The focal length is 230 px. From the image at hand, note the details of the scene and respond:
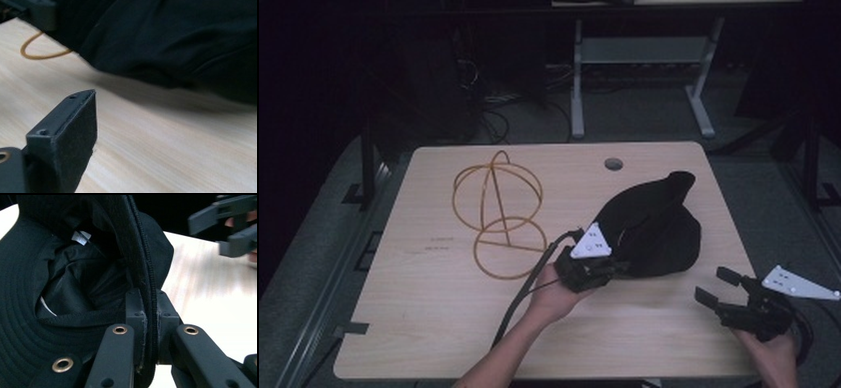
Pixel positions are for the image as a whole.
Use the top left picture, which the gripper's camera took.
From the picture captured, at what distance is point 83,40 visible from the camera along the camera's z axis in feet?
0.666

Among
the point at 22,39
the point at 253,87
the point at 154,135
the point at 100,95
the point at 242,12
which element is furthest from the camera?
the point at 22,39

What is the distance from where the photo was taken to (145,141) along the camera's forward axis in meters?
0.200

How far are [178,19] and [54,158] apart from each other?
132 mm

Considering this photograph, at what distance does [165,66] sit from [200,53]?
28 millimetres

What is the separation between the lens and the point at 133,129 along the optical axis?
214 mm

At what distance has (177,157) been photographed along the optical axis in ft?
0.585

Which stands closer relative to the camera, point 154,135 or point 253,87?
point 253,87

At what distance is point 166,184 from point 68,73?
0.221m

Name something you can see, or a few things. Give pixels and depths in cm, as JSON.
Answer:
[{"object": "hat", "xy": [207, 28], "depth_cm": 15.3}]

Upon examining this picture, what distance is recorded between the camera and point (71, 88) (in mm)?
297

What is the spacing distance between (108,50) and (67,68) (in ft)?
0.542

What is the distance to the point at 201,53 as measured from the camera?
157 millimetres

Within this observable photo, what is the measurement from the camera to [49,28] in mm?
198

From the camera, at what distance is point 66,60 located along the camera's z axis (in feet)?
1.208

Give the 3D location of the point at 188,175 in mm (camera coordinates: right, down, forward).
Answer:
(43, 56, 164)

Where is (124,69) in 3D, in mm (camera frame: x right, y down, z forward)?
(-3, -23, 193)

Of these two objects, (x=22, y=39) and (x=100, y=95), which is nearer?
(x=100, y=95)
